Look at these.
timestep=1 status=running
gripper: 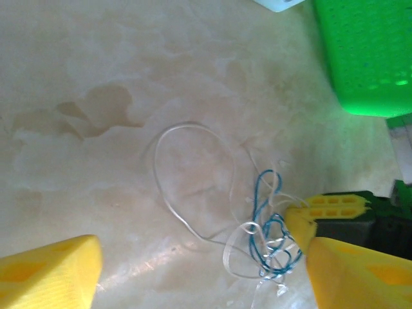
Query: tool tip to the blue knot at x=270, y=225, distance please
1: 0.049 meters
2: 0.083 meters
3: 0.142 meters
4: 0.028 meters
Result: 3
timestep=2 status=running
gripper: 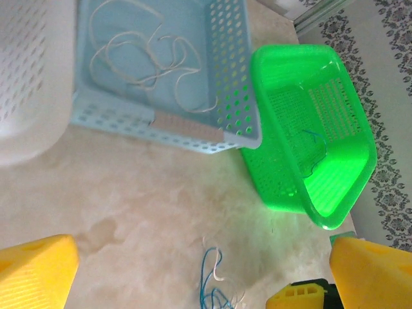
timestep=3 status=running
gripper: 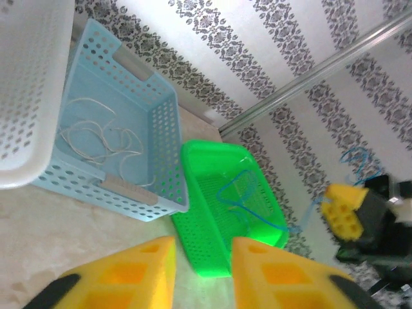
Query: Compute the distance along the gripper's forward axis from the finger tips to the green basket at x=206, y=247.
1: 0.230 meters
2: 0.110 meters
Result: 1
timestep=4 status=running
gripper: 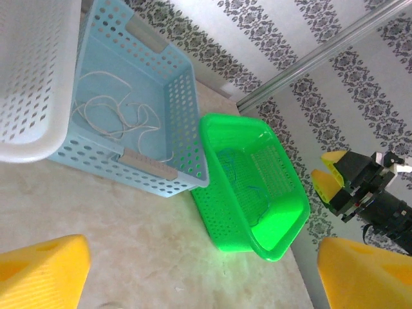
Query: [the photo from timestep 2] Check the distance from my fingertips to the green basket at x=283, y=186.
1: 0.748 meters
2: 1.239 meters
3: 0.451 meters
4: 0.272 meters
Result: 4
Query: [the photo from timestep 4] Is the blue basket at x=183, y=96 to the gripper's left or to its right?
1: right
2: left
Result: 2
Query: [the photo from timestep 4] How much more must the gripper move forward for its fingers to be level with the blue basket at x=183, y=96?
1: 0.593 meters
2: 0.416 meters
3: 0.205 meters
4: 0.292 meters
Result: 2
